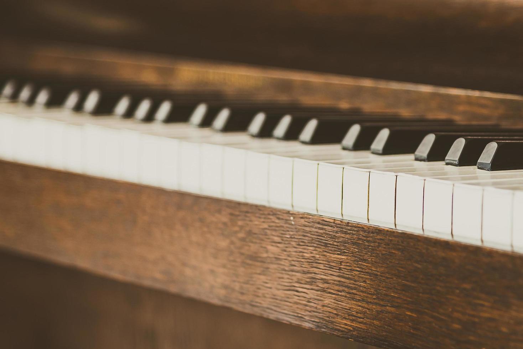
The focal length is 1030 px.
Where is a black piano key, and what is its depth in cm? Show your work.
Pixel: (415, 136)
Endpoints: (371, 145), (495, 126)
Apparent span = sqrt((495 - 371)^2 + (145 - 126)^2) = 125 px
True span: about 5.6 cm
Depth = focal length * true span / apparent span = 1030 * 5.6 / 125 = 46.1 cm
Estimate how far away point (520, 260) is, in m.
0.386
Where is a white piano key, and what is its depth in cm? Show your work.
Pixel: (336, 181)
Endpoints: (317, 198), (412, 155)
Apparent span = sqrt((412 - 317)^2 + (198 - 155)^2) = 104 px
True span: about 4.4 cm
Depth = focal length * true span / apparent span = 1030 * 4.4 / 104 = 43.6 cm
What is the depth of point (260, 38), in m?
0.608
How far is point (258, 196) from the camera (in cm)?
46.6
